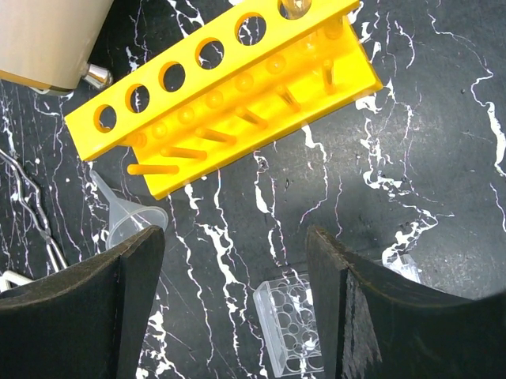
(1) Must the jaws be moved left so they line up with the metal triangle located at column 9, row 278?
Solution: yep
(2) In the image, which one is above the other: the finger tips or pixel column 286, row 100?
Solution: pixel column 286, row 100
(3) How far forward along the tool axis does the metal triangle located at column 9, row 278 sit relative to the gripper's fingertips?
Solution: 0.104 m
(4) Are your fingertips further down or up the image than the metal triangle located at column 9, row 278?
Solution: up
